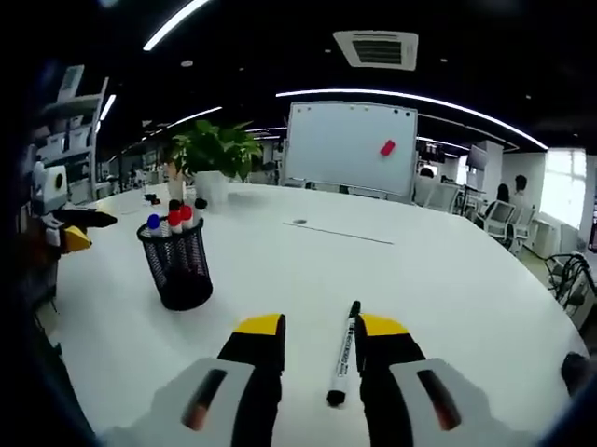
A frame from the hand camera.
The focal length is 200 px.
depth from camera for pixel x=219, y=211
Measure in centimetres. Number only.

61.5

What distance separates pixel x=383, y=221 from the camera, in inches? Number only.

24.6

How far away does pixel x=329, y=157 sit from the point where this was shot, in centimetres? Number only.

135.1

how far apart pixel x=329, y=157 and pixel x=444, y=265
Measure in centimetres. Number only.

117.1

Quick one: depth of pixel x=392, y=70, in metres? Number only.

2.322

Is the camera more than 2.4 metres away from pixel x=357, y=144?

Nope.

